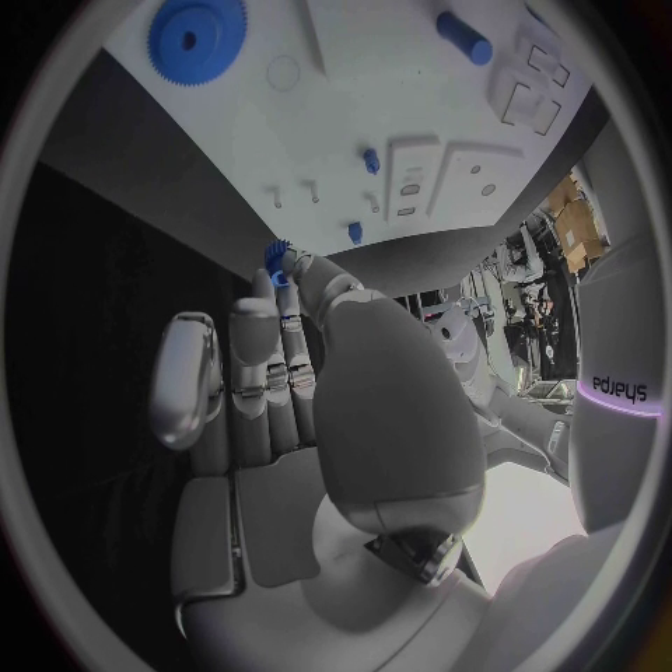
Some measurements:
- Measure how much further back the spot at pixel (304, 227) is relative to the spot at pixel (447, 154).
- 0.106 m
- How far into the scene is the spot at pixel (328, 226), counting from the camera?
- 0.252 m
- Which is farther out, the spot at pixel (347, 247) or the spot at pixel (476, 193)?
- the spot at pixel (347, 247)
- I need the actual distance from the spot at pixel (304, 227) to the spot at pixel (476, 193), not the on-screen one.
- 0.247 m
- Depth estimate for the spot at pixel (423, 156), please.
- 0.142 m
